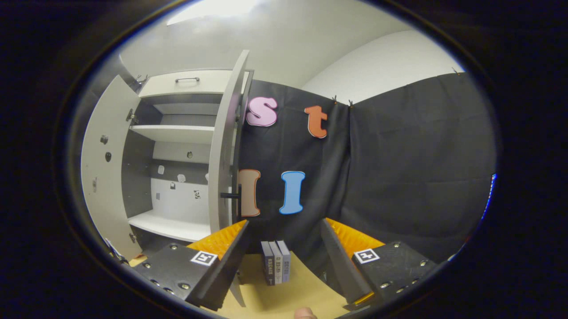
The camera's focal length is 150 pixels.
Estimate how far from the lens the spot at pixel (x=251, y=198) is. The spot at pixel (x=251, y=198) sits about 684mm away.
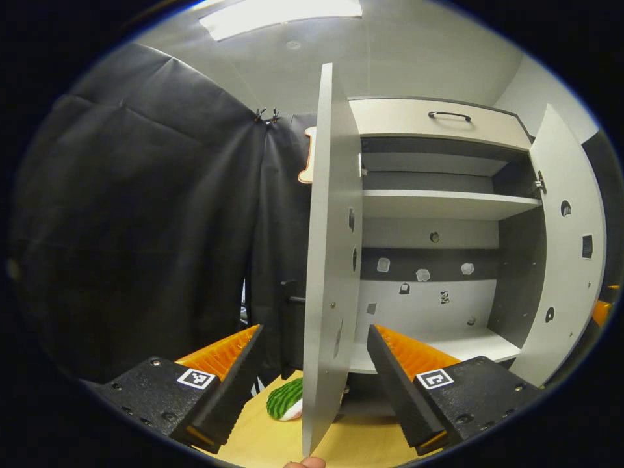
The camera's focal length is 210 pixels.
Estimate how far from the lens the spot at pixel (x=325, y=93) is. The spot at pixel (x=325, y=93) sits about 189mm away.
